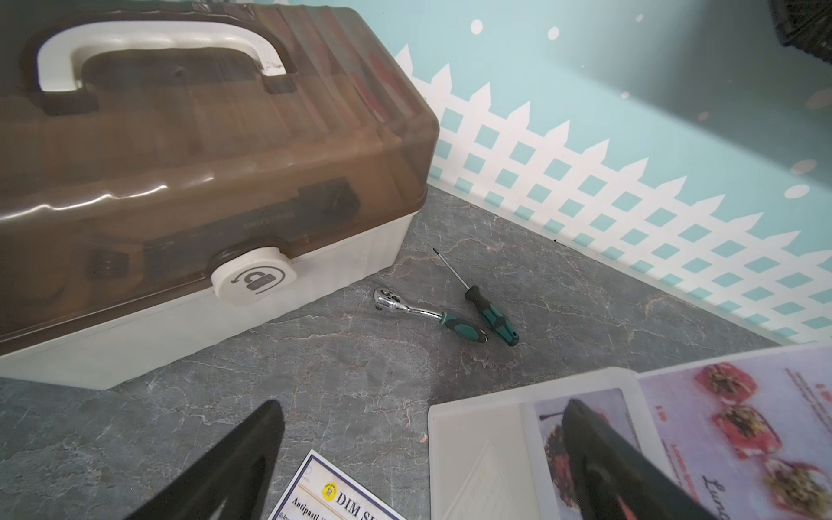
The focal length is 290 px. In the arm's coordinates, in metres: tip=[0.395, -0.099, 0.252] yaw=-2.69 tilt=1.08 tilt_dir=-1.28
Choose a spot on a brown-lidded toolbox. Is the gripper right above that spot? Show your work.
Brown-lidded toolbox: at (218, 139)
Going straight down, the gripper lands at: (353, 445)
Gap right in the image ≈ -0.108 m
Gap up in the image ≈ 0.127 m
Image right, in the arm's axes = (cos(yaw), sin(yaw)) = (cos(-2.69), sin(-2.69)) = (-0.900, -0.436)
Image up, in the arm's axes = (-sin(yaw), cos(yaw)) = (0.436, -0.900)
Move = gap right · image right + gap up · image up = -0.108 · (-0.900, -0.436) + 0.127 · (0.436, -0.900) = (0.153, -0.067) m
New position = tip + move = (0.395, -0.099) + (0.153, -0.067) = (0.548, -0.166) m
Distance to move = √(0.153² + (-0.067)²) = 0.167 m
Lined up (within 0.02 m)? 0.167 ≥ 0.02, so no
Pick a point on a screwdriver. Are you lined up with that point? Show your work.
Screwdriver: at (498, 322)
Going straight down, the gripper lands at: (353, 445)
Gap right in the image ≈ 0.164 m
Gap up in the image ≈ 0.126 m
Image right, in the arm's axes = (cos(yaw), sin(yaw)) = (cos(-2.69), sin(-2.69)) = (-0.900, -0.436)
Image up, in the arm's axes = (-sin(yaw), cos(yaw)) = (0.436, -0.900)
Move = gap right · image right + gap up · image up = 0.164 · (-0.900, -0.436) + 0.126 · (0.436, -0.900) = (-0.093, -0.185) m
New position = tip + move = (0.395, -0.099) + (-0.093, -0.185) = (0.302, -0.284) m
Distance to move = √((-0.093)² + (-0.185)²) = 0.207 m
Lined up (within 0.02 m)? 0.207 ≥ 0.02, so no
